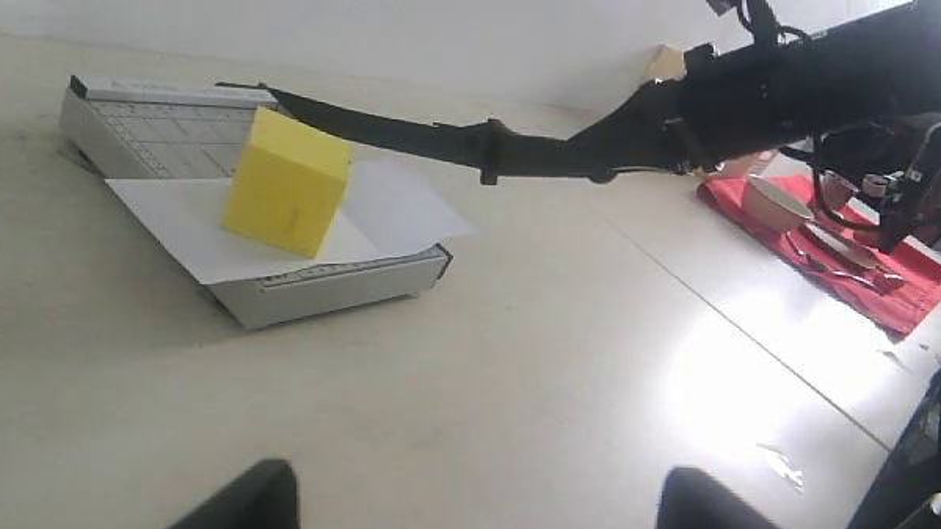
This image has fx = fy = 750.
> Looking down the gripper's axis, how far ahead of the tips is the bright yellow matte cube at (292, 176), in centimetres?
36
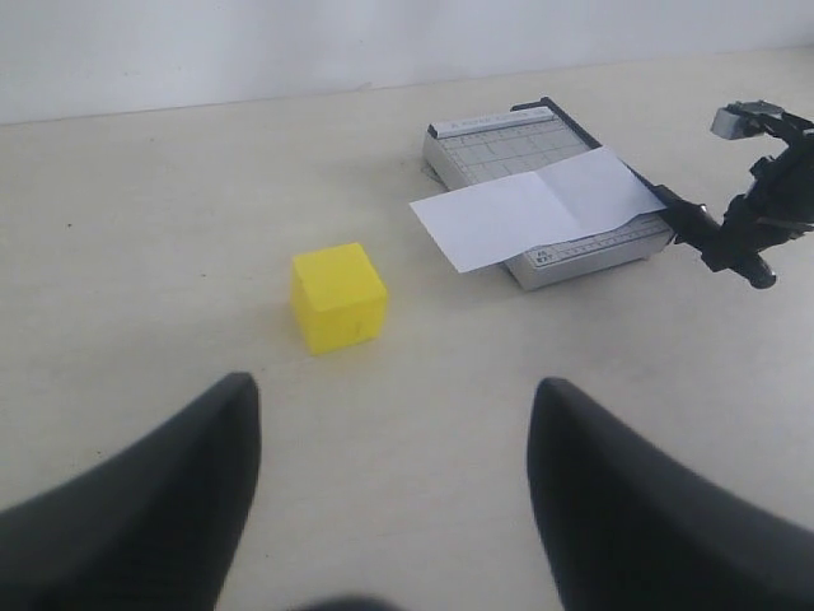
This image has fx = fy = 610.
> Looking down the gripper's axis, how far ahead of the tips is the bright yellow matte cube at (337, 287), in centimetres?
35
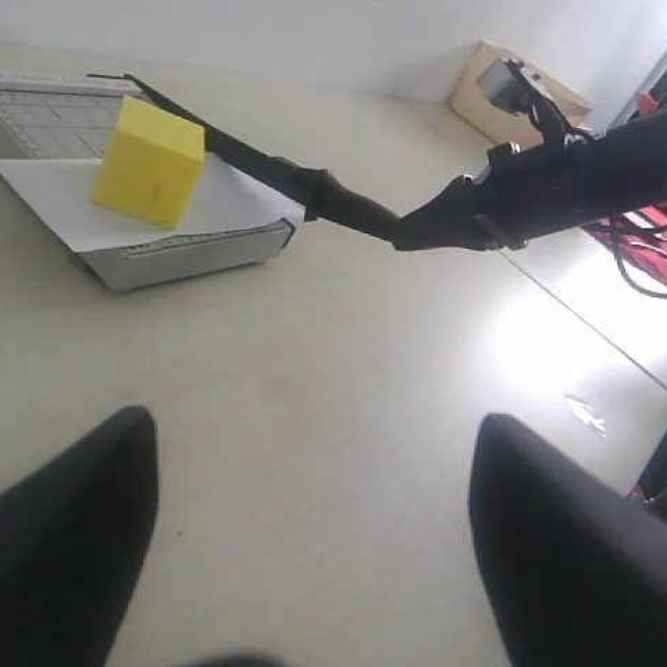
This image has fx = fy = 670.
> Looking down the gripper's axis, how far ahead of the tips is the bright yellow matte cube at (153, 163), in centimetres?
36
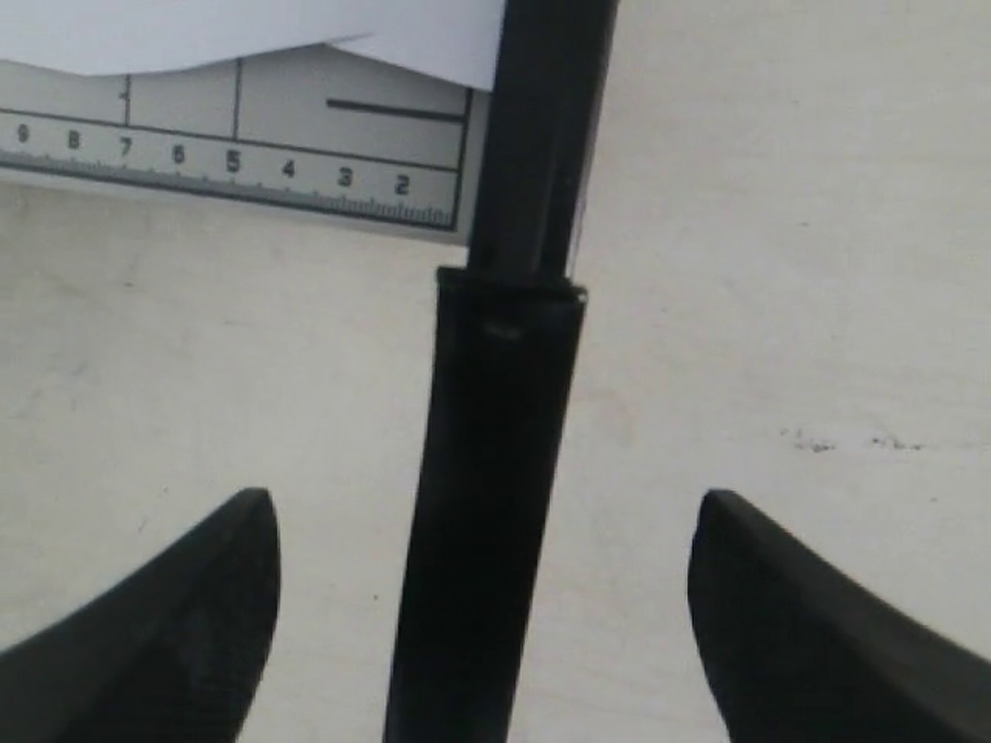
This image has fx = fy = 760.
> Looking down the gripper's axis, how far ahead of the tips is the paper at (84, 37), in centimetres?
4
